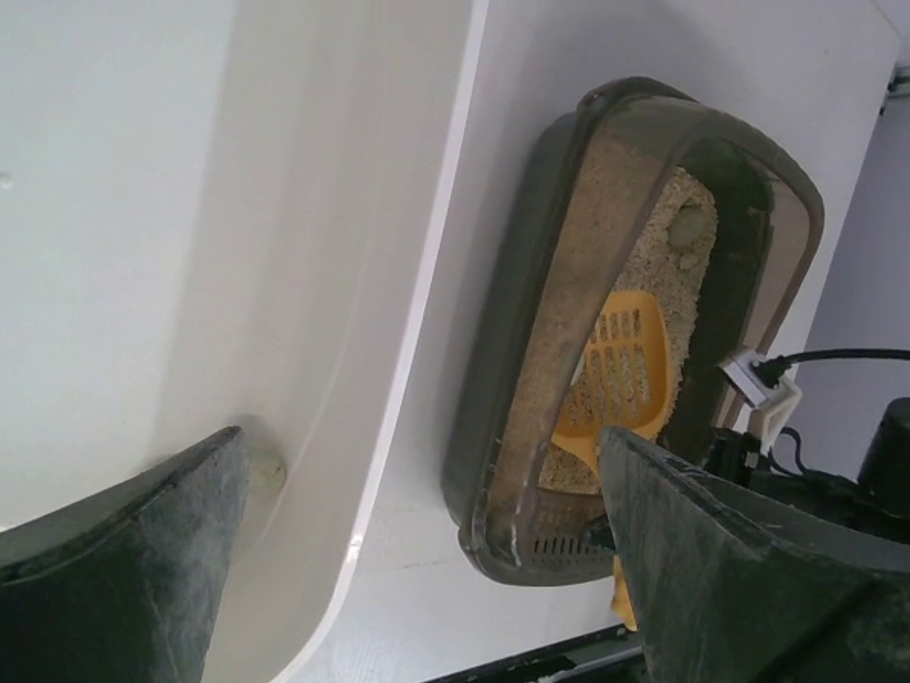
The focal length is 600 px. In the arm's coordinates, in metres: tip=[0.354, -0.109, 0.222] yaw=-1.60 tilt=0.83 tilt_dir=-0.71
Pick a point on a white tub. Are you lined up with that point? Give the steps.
White tub: pixel (193, 191)
Going straight down, the gripper lands at: (205, 319)
Offset right in the image ≈ 0.000 m
Offset up in the image ≈ 0.065 m
Image right, in the arm's axes = (cos(yaw), sin(yaw)) = (cos(-1.60), sin(-1.60)) = (-0.029, -1.000)
Image up, in the arm's axes = (-sin(yaw), cos(yaw)) = (1.000, -0.029)
Move = offset right × image right + offset up × image up = 0.000 × (-0.029, -1.000) + 0.065 × (1.000, -0.029) = (0.065, -0.002) m
Target = tip + move = (0.354, -0.109) + (0.065, -0.002) = (0.419, -0.111) m
Distance to move = √(0.065² + (-0.002)²) = 0.065 m
Lined up (within 0.02 m)? 0.065 ≥ 0.02, so no
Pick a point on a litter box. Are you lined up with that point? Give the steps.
Litter box: pixel (600, 167)
Going straight down, the gripper lands at: (205, 319)
Offset right in the image ≈ 0.216 m
Offset up in the image ≈ 0.079 m
Image right, in the arm's axes = (cos(yaw), sin(yaw)) = (cos(-1.60), sin(-1.60)) = (-0.029, -1.000)
Image up, in the arm's axes = (-sin(yaw), cos(yaw)) = (1.000, -0.029)
Move = offset right × image right + offset up × image up = 0.216 × (-0.029, -1.000) + 0.079 × (1.000, -0.029) = (0.073, -0.218) m
Target = tip + move = (0.354, -0.109) + (0.073, -0.218) = (0.427, -0.327) m
Distance to move = √(0.073² + (-0.218)²) = 0.230 m
Lined up (within 0.02 m)? 0.230 ≥ 0.02, so no
